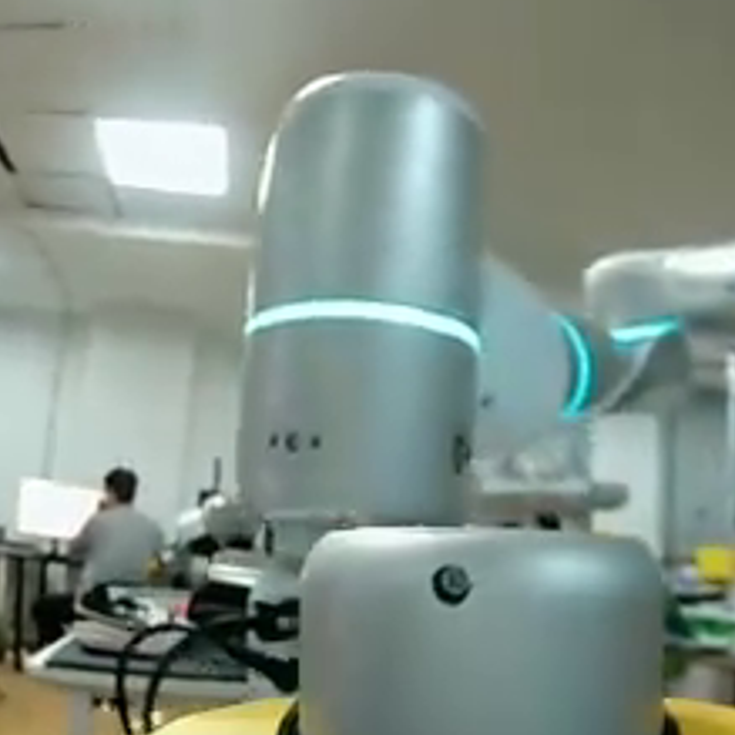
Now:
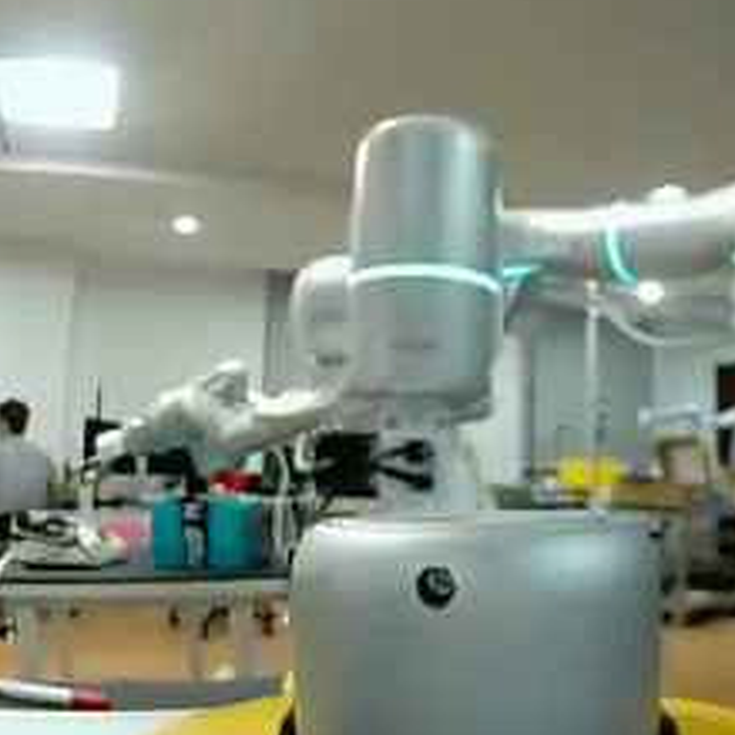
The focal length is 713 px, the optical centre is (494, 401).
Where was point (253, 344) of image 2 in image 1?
hidden
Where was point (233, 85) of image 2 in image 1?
hidden
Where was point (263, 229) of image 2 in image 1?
hidden
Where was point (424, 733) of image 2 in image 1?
moved
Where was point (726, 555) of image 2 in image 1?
out of view
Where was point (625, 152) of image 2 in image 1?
out of view
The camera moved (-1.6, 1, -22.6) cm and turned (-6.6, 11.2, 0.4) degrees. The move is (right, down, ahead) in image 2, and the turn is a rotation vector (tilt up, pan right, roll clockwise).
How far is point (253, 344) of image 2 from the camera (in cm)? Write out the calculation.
In image 1: hidden, so can't triangulate
Depth by eye: about 492.4 cm
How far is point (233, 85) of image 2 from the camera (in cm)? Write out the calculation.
In image 1: hidden, so can't triangulate
Depth by eye: about 281.5 cm
